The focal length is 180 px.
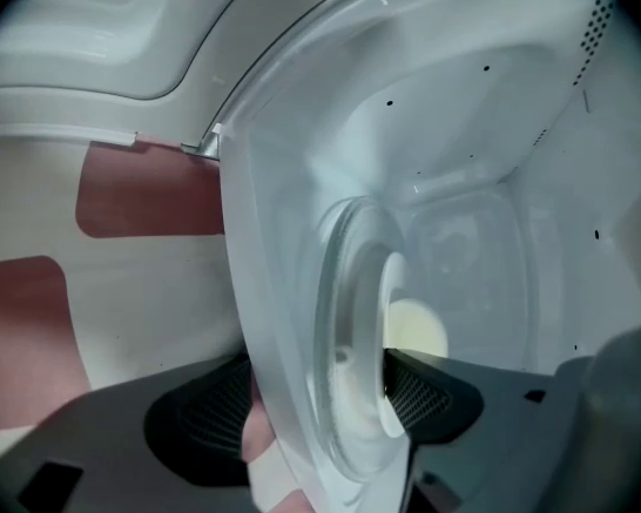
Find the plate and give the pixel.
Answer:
[419,326]

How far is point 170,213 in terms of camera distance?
0.074 meters

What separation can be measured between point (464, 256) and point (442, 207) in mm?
78

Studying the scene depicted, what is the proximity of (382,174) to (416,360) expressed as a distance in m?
0.161

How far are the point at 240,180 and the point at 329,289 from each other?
6.3 cm

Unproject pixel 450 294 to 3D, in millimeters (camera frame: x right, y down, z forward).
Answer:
(194, 54, 230)

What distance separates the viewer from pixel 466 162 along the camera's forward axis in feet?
0.534

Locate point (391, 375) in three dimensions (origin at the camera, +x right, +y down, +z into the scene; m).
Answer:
(0.038, 0.062, 0.080)

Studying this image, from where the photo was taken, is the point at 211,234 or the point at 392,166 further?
the point at 392,166

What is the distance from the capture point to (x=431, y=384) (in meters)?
0.045

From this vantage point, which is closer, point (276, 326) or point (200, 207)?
point (276, 326)

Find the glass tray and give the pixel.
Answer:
[342,349]

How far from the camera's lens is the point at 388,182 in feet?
0.598

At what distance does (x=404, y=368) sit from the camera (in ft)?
0.206

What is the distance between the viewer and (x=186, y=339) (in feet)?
0.221

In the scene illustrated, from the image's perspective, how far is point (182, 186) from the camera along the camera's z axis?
0.079 metres

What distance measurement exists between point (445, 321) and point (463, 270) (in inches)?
3.19

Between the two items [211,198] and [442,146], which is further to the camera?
[442,146]

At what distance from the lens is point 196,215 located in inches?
3.32
